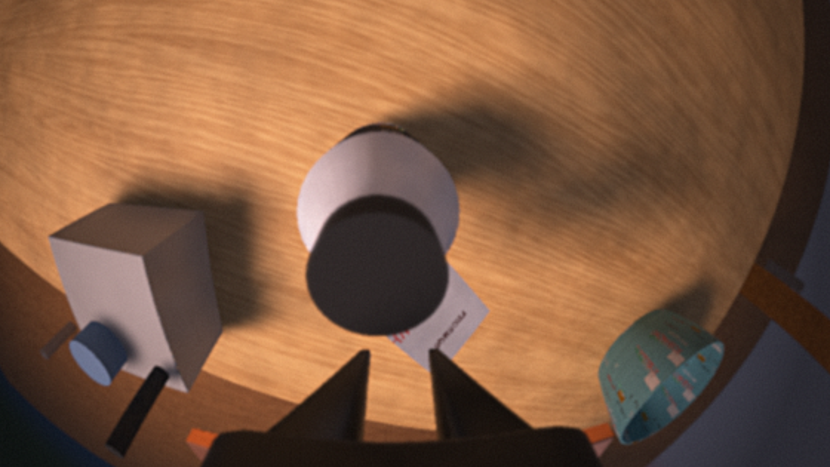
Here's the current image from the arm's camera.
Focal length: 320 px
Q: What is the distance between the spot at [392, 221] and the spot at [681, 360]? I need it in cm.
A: 28
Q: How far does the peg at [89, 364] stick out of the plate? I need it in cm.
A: 2
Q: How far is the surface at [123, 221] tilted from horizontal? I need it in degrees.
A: 90
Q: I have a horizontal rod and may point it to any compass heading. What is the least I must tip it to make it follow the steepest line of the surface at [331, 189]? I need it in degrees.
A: 62
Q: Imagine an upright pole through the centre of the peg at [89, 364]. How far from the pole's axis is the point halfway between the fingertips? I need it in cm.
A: 21
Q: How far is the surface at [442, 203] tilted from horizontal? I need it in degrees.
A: 62
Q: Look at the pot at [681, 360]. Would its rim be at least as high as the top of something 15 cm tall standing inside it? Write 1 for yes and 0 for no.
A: 0
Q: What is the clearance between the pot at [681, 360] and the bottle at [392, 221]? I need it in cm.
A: 24
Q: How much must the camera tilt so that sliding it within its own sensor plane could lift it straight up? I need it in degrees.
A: 67
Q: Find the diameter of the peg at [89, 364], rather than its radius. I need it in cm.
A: 4
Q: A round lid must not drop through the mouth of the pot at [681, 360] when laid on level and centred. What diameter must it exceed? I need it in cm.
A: 14
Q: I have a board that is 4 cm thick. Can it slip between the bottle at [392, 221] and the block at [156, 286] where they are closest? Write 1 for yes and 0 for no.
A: 1
